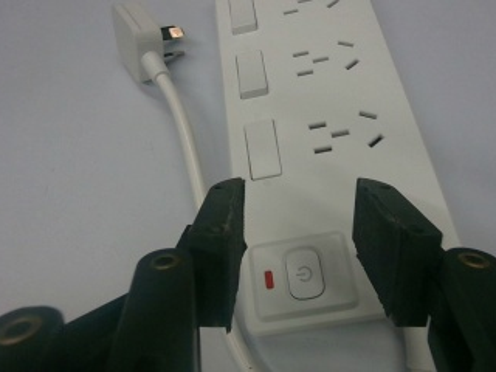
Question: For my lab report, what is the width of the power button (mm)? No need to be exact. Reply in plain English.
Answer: About 13 millimetres.

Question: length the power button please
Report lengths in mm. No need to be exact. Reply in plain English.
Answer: 19 millimetres end to end.

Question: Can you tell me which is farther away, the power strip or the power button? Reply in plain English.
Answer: The power strip.

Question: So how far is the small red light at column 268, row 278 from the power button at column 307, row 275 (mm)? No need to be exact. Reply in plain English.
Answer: Around 15 millimetres, point to point.

